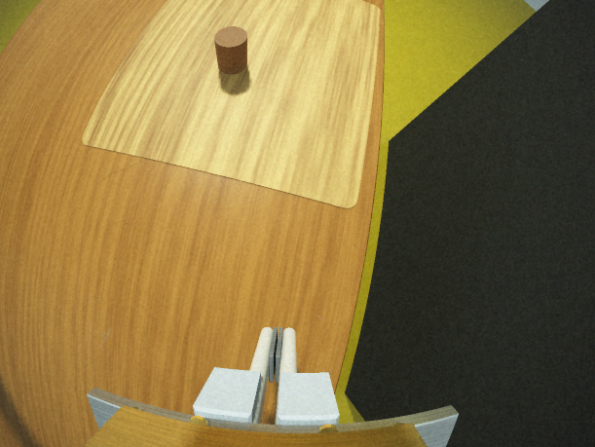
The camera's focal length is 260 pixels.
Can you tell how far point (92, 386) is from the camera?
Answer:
16.6 cm.
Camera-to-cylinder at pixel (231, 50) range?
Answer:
19.2 cm.
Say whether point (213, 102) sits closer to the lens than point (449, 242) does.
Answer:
Yes.
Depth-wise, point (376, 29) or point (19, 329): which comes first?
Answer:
Point (19, 329).
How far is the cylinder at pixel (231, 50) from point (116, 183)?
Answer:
15.7 cm.
